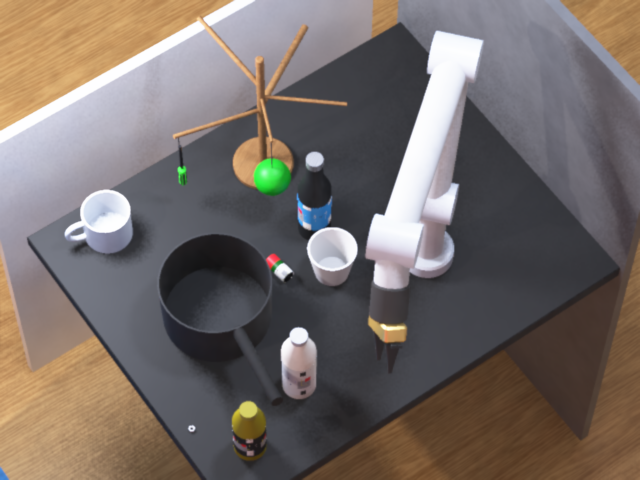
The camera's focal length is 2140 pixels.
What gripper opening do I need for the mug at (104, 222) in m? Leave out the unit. 0.10
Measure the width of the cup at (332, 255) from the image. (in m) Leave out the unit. 0.08
